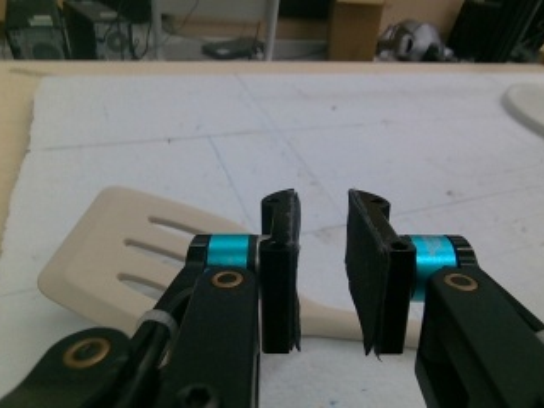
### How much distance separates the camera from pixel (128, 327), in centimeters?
14.3 cm.

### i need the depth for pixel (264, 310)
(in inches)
3.1 in.

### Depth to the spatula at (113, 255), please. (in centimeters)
15.7 cm.

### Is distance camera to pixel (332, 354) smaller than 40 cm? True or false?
True.

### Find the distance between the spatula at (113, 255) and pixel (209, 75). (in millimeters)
308 mm.

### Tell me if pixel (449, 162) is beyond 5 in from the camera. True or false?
True.

